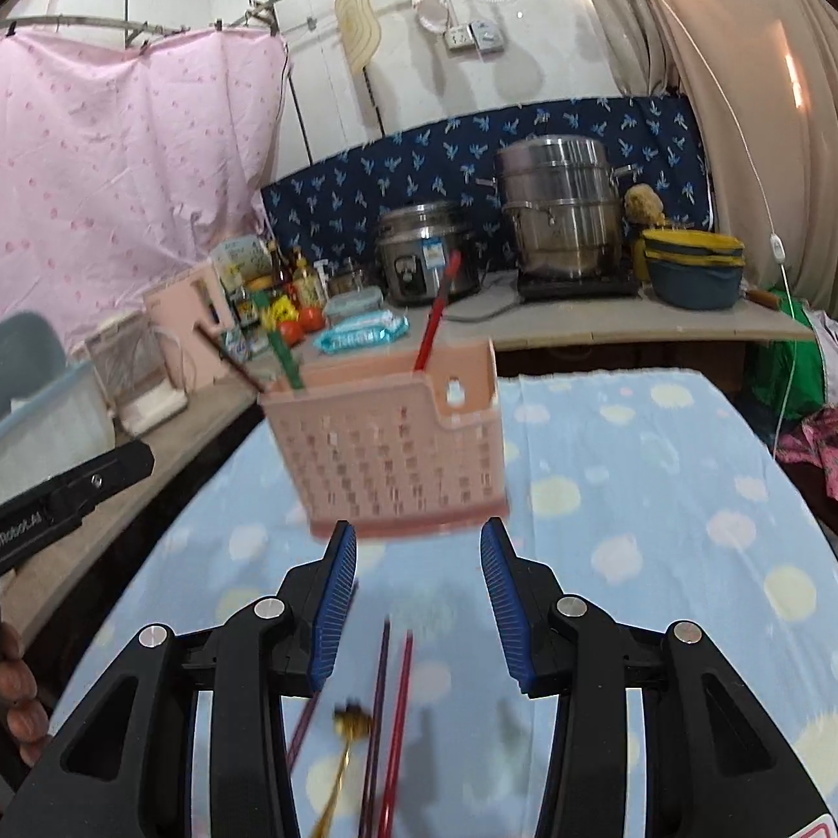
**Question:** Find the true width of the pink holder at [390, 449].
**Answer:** My estimate is 177mm.

